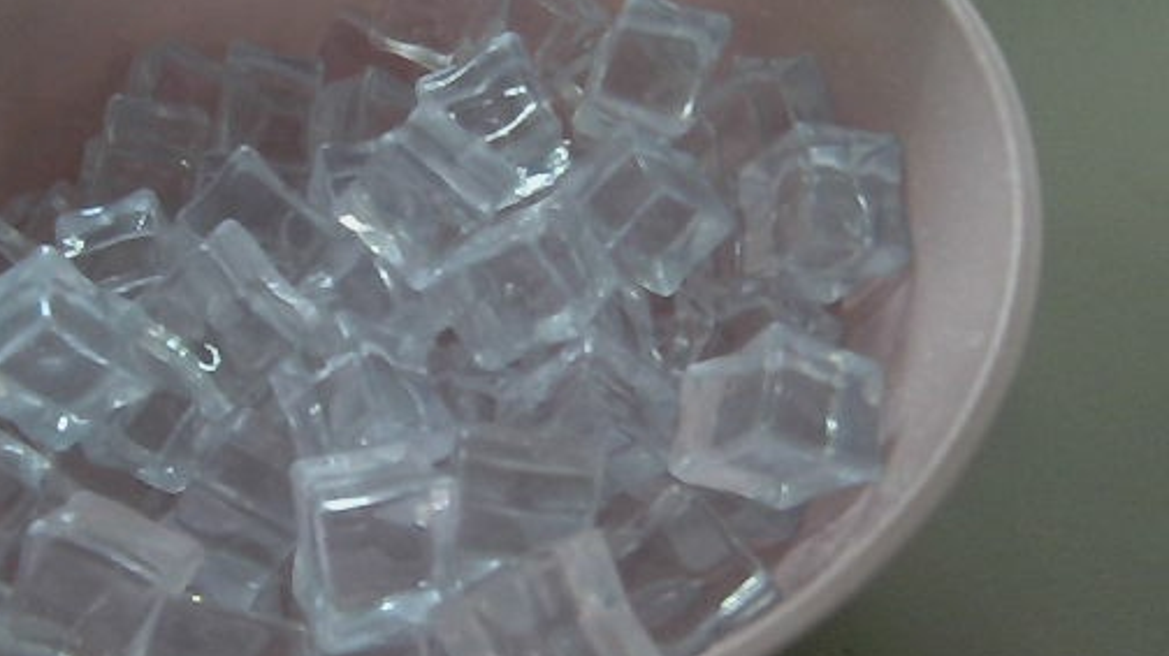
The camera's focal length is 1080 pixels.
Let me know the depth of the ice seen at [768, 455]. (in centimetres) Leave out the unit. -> 15.8
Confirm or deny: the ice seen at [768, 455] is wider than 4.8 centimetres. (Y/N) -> N
